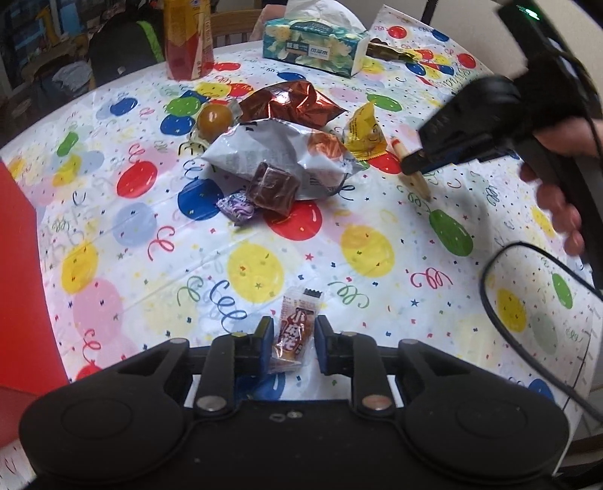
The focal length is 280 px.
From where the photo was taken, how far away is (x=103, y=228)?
0.629 ft

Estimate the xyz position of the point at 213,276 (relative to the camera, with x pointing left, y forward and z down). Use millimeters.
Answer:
(55, 183, 13)

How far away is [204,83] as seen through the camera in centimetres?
32.5

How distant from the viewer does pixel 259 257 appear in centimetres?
19.4

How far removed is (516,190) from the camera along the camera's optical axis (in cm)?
28.7

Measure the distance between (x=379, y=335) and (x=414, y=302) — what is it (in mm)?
39

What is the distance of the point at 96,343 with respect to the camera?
147mm

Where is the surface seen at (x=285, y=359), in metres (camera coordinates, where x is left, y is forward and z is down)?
(0.006, 0.146, 0.056)

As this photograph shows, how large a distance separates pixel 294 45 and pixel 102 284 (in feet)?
1.39

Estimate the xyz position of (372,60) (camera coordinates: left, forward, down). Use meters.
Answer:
(-0.138, 0.408, -0.359)

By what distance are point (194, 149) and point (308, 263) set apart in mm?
162

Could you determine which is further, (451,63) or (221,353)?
(451,63)

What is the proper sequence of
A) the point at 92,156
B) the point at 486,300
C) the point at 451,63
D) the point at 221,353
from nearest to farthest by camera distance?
the point at 221,353
the point at 486,300
the point at 92,156
the point at 451,63

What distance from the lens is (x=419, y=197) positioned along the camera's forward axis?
9.64 inches

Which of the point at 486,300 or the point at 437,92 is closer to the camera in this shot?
the point at 486,300

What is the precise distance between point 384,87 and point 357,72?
0.06 meters

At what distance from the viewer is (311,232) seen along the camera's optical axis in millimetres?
210

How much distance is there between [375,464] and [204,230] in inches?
7.43

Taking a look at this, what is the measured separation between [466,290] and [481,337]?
0.135 feet

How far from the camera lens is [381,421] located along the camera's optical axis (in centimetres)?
5.4

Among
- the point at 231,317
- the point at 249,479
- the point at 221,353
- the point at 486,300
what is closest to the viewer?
the point at 249,479

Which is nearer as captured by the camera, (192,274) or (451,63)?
(192,274)

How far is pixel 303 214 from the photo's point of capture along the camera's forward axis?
8.56 inches
